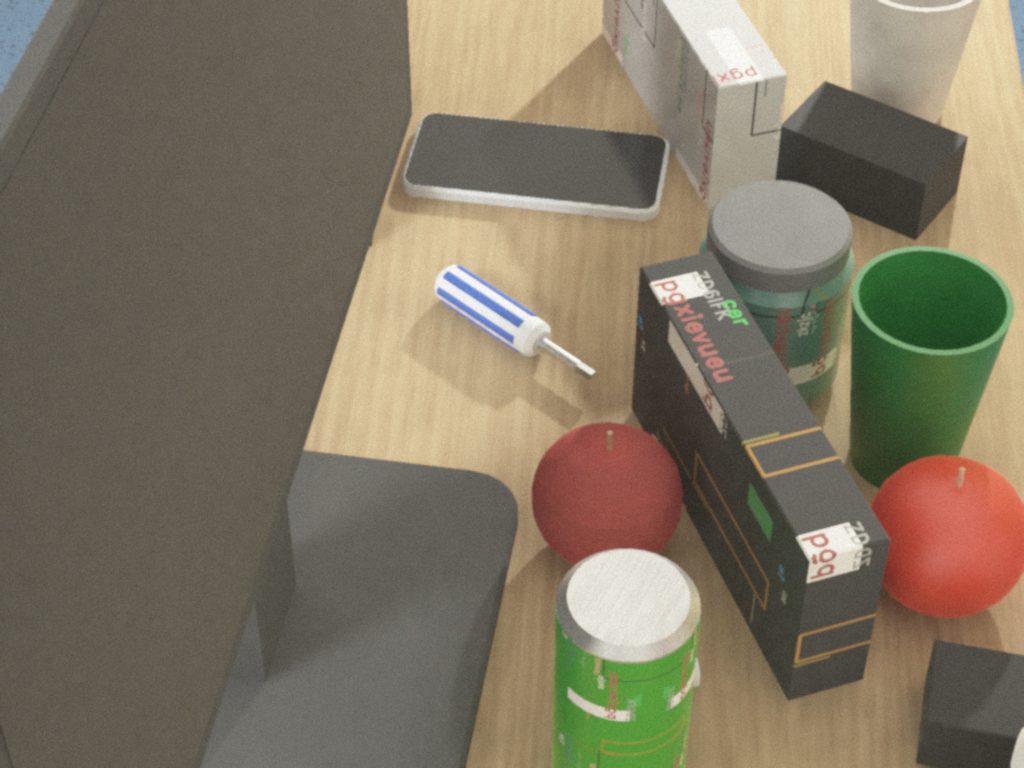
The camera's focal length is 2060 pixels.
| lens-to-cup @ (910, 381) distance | 90.5 cm |
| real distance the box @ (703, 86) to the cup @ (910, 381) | 24.3 cm |
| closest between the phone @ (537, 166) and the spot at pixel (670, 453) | the spot at pixel (670, 453) |
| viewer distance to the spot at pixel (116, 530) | 60.6 cm |
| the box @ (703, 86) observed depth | 107.7 cm |
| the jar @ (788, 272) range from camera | 93.9 cm |
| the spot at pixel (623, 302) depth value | 106.2 cm |
